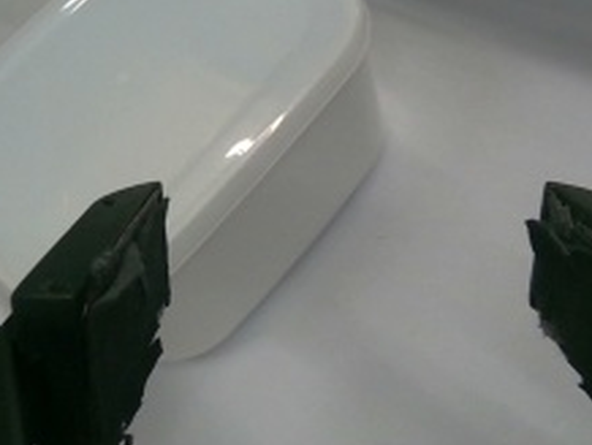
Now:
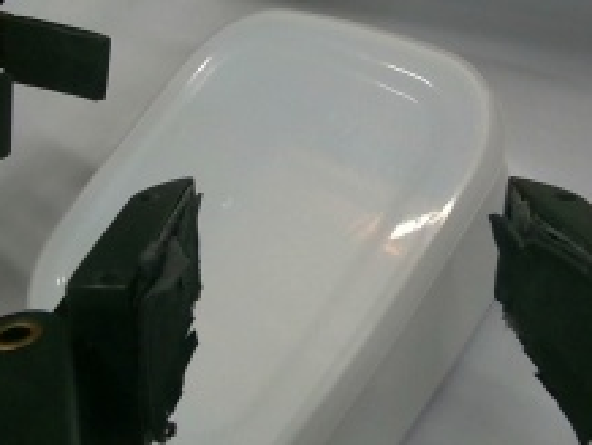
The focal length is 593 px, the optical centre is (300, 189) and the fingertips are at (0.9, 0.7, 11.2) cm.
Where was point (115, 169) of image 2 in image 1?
[10, 52]
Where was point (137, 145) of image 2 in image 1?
[35, 30]
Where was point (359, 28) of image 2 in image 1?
out of view
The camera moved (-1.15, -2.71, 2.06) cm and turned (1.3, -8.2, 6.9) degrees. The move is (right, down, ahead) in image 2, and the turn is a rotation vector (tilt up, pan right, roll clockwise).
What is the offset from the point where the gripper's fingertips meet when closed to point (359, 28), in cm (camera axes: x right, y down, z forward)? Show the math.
Same point in image 1: out of view, so can't triangulate
Depth ~ 16.5 cm
Right of the camera = (x - centre x) * depth / focal length = (359 - 300) * 16.5 / 593 = 1.6 cm
Down from the camera = (y - centre y) * depth / focal length = (28 - 189) * 16.5 / 593 = -4.5 cm
Offset = (right, down, depth) - fingertips = (1.6, -4.5, 16.5) - (0.9, 0.7, 11.2) = (0.7, -5.2, 5.3) cm
If I closed now, would that point be between the fingertips? no
